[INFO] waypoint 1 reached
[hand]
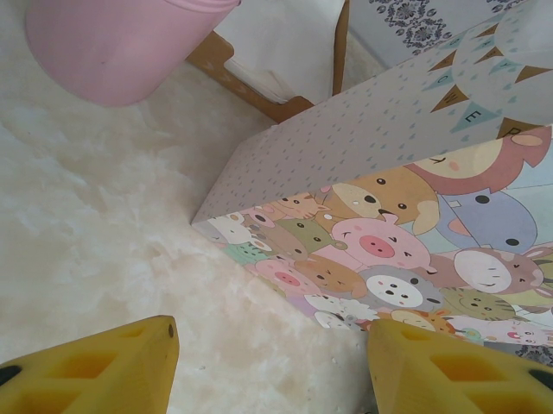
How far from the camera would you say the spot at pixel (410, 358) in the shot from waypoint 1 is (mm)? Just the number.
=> 68
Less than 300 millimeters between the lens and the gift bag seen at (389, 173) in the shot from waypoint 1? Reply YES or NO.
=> YES
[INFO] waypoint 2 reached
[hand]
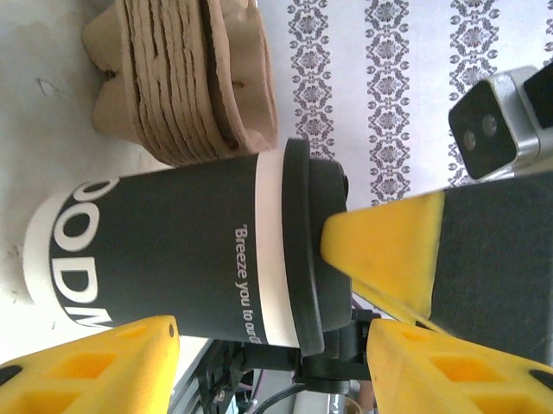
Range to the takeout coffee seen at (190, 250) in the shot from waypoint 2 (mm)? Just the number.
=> 116
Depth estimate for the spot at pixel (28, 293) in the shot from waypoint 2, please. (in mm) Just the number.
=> 149
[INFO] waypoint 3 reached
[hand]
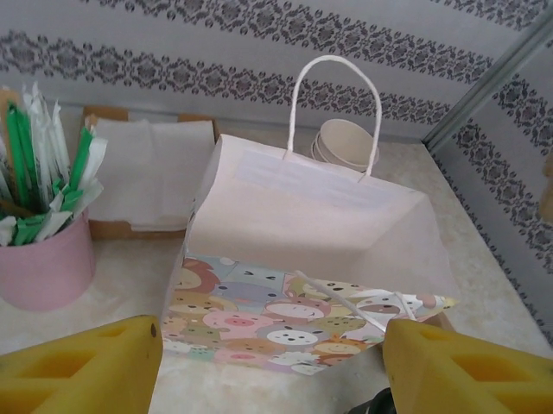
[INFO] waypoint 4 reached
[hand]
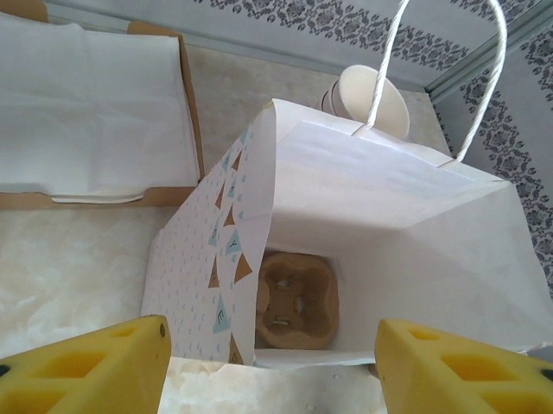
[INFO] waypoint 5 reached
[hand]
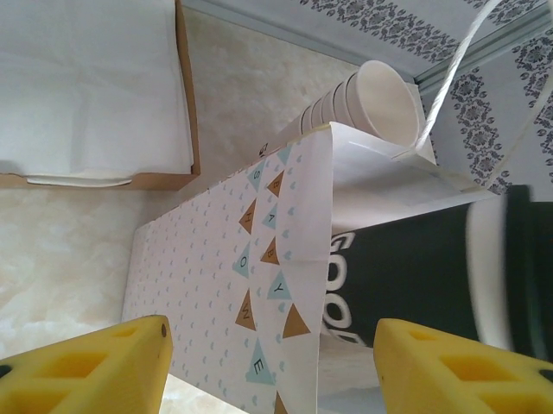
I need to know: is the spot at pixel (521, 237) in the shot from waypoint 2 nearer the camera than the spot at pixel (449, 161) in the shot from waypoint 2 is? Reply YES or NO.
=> YES
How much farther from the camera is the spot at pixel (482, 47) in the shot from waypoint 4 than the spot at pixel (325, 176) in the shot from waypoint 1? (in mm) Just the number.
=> 511
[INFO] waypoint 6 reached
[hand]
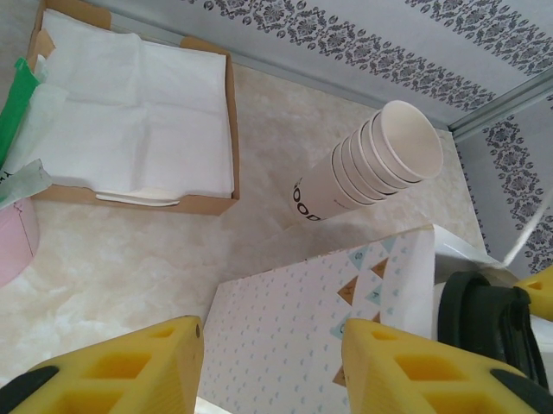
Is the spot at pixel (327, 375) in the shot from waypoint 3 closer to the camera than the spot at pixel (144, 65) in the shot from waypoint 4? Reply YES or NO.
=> NO
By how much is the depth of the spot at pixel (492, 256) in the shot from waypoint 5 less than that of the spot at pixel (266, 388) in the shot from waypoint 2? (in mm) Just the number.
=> 334
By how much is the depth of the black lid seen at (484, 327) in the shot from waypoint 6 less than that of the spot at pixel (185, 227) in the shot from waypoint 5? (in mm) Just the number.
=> 78
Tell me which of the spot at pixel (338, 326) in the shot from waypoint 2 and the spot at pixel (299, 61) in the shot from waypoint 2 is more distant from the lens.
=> spot at pixel (299, 61) in the shot from waypoint 2
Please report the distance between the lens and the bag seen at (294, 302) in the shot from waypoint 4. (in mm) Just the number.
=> 426
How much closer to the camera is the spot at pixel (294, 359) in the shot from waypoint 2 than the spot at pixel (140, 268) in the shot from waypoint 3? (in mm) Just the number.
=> 102
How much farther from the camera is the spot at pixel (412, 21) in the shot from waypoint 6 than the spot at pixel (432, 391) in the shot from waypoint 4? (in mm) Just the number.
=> 470
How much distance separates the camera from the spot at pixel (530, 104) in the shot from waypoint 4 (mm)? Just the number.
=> 666
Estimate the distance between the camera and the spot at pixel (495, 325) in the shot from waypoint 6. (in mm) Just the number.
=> 147
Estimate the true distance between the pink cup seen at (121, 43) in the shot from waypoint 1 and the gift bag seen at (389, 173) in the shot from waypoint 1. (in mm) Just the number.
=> 180
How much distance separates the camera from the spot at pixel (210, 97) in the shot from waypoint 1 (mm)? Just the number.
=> 352
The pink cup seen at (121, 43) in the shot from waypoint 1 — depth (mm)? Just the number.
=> 210
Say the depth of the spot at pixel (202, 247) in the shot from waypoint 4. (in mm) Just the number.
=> 194
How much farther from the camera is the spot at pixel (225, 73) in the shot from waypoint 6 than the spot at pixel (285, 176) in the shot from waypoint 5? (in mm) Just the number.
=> 293
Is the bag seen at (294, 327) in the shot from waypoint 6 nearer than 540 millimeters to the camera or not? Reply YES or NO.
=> YES
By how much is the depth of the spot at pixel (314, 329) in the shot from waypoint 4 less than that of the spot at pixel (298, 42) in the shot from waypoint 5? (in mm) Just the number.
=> 180
